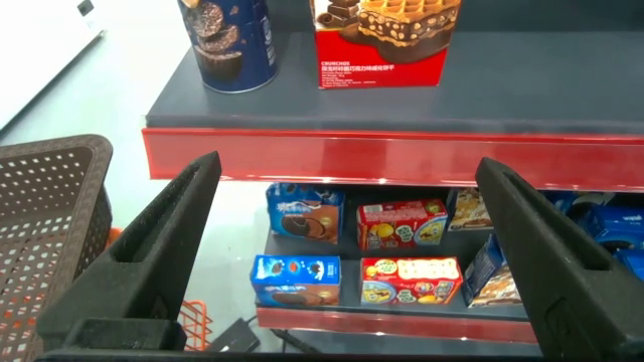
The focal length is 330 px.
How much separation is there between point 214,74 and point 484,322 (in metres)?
0.496

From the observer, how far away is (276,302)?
19.26 inches

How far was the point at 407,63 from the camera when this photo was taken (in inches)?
9.18

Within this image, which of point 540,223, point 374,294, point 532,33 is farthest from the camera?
point 374,294

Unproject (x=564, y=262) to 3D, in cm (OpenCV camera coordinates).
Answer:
(6.0, 1.9, 8.1)

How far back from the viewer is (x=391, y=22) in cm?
21.2

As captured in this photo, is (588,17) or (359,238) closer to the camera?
(588,17)

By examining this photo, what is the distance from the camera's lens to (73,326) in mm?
64

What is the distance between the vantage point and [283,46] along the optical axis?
0.290 meters

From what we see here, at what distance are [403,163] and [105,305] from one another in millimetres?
196

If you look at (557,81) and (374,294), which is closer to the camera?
(557,81)

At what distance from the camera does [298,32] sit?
305mm

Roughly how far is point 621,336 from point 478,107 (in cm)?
19.3

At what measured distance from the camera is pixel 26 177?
0.316 m

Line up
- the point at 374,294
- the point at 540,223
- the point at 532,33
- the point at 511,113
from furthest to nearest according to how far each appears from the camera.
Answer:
the point at 374,294 → the point at 532,33 → the point at 511,113 → the point at 540,223

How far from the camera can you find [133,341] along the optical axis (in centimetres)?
6.3

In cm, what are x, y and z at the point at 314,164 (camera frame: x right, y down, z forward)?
(-0.5, -1.5, 23.7)

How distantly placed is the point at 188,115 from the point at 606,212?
552 millimetres

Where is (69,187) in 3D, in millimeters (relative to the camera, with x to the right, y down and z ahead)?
(-247, 3, 321)

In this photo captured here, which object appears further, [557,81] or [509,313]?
[509,313]

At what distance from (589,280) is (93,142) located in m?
0.359

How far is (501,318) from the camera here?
1.588ft

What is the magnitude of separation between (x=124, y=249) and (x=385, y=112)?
0.187 metres
